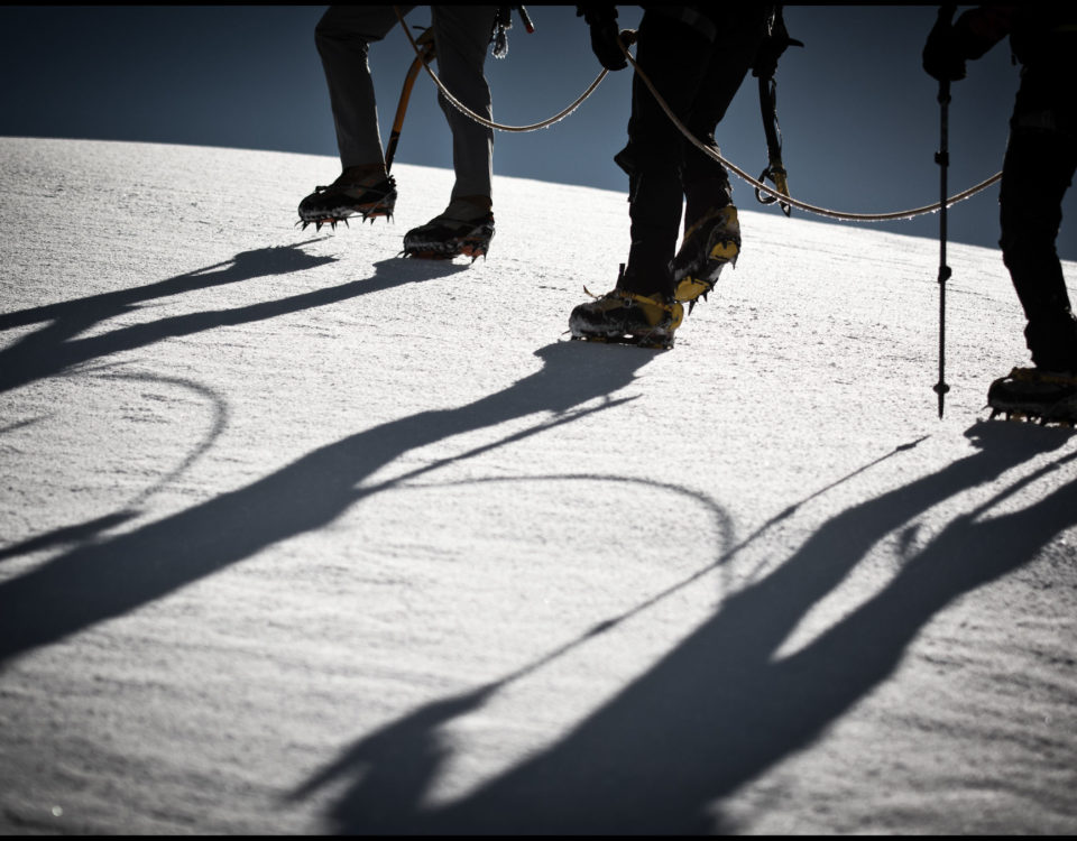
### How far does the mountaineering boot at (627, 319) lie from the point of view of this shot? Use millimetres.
2843

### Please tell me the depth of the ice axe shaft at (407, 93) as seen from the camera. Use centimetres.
399.3

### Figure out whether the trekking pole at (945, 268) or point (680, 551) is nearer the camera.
point (680, 551)

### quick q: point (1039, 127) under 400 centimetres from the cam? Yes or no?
Yes.

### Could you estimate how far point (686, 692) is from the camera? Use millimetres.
1613

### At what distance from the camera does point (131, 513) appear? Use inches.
73.3

